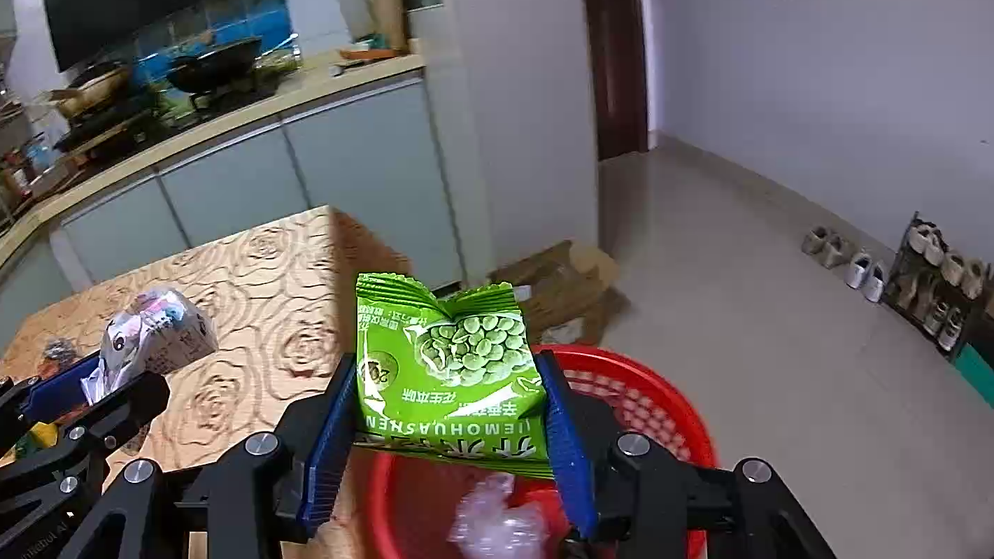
<question>10 centimetres wide hole, the green pea snack bag pass or not</question>
<answer>yes</answer>
<question>What's the depth of the green pea snack bag in this frame? In cm, please. Number only.</question>
<answer>10.4</answer>
